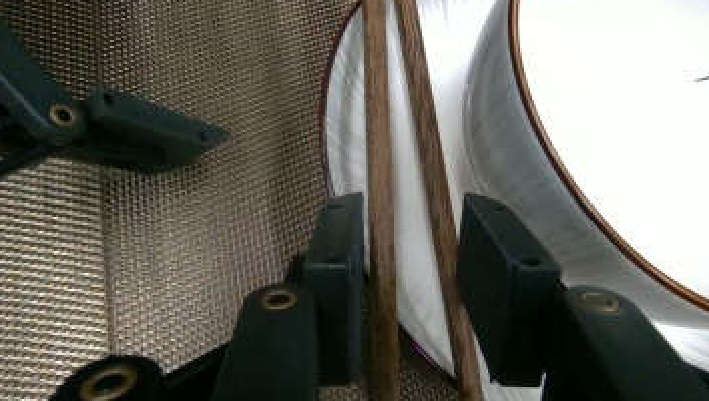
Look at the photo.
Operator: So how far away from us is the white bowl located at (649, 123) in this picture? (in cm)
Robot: around 13.1 cm
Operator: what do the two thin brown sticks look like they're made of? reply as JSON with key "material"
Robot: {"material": "wood"}
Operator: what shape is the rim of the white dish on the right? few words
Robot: Round, curved rim
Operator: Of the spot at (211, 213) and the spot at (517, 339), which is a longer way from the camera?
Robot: the spot at (211, 213)
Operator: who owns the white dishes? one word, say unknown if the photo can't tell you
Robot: Unknown
